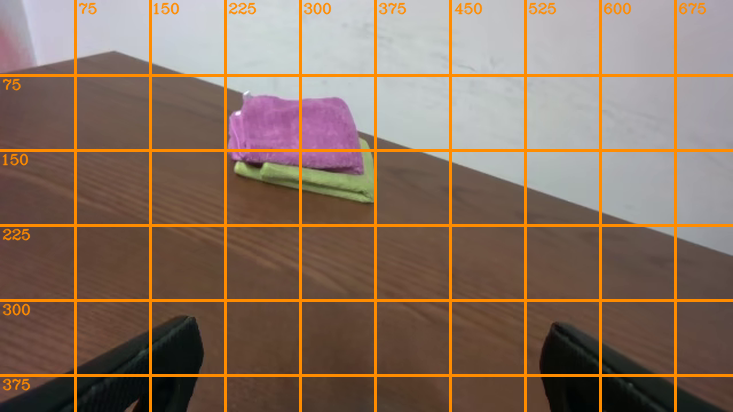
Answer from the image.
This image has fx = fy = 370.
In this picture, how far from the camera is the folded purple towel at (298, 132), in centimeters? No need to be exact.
44

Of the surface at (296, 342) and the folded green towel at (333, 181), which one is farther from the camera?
folded green towel at (333, 181)

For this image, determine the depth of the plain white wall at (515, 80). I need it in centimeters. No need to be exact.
57

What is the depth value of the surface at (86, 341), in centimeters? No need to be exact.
24

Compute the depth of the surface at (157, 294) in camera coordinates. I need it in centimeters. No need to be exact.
28

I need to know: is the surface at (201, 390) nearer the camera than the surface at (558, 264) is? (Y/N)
Y

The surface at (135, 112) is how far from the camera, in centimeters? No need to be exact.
49

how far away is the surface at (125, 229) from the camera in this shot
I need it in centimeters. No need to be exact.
32

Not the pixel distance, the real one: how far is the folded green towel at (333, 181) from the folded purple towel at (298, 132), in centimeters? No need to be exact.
7

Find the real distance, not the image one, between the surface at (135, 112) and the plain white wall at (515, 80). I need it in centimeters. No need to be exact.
55

